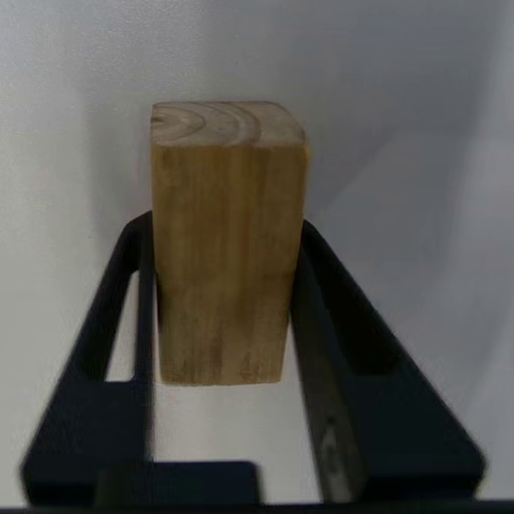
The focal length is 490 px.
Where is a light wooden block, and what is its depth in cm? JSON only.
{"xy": [229, 244], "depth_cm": 9.3}
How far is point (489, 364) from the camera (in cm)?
14.1
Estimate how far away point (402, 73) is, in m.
0.104
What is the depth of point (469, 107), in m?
0.106
